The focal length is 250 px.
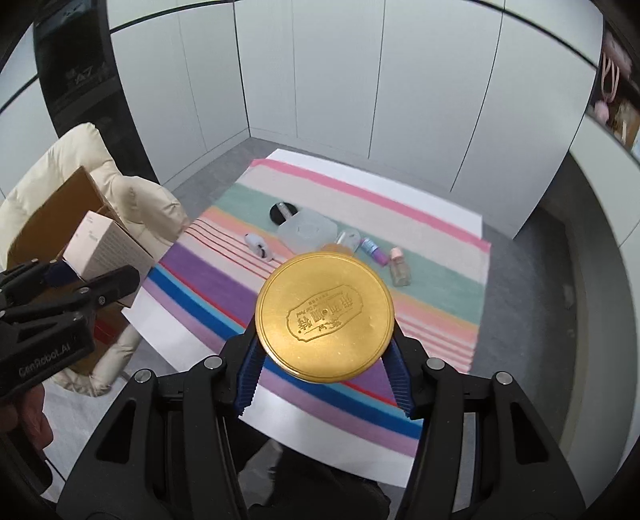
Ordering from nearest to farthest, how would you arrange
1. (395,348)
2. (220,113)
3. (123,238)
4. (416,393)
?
(416,393) < (395,348) < (123,238) < (220,113)

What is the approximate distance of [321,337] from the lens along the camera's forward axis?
0.300ft

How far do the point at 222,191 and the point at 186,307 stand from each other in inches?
40.29

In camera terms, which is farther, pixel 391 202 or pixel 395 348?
pixel 391 202

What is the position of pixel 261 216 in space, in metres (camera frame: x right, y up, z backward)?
(-0.116, 0.068, -0.463)

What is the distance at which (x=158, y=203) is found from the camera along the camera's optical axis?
0.42 m

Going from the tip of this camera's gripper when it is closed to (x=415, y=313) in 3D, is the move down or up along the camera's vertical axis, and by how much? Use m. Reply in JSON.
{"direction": "down", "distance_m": 0.057}

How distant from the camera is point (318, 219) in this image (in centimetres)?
42.4

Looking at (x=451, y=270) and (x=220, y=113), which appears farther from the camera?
(x=220, y=113)

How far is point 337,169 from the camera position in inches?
21.94

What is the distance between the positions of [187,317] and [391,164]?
3.861ft

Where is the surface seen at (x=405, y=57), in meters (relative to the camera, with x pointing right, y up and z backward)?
(0.353, 0.810, -0.744)

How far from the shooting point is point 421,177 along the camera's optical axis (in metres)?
1.15

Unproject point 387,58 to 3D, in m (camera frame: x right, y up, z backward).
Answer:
(0.285, 0.827, -0.786)

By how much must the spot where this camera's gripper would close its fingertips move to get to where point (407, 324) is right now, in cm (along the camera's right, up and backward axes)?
(12.5, -7.0, -20.7)

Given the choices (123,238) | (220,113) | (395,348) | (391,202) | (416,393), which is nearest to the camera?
(416,393)

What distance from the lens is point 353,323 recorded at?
0.308 ft

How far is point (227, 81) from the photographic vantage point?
45.85 inches

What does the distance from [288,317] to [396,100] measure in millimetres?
1147

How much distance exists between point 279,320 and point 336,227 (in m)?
0.33

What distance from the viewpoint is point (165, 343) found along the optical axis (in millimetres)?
307

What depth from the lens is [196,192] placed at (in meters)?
1.24

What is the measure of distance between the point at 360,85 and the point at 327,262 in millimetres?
1171

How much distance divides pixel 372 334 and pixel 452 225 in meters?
0.45

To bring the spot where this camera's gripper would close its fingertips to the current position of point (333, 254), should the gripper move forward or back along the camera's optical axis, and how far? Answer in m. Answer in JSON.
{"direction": "back", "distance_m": 0.019}

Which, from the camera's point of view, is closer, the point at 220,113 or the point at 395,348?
the point at 395,348

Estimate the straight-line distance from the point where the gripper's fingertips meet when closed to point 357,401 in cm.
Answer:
21.5
